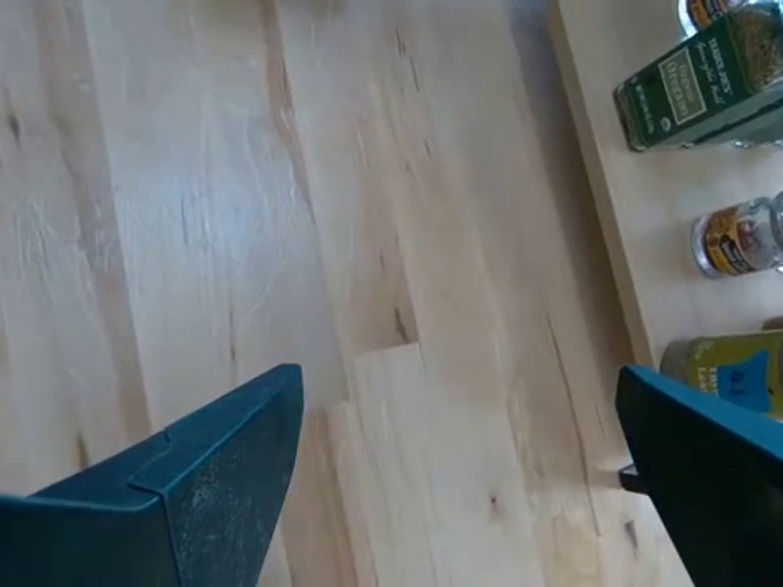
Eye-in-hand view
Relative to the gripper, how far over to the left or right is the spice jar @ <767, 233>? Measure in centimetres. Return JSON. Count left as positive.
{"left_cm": -18.1}
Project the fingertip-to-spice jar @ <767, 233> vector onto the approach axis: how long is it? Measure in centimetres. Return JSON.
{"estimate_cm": 18.1}
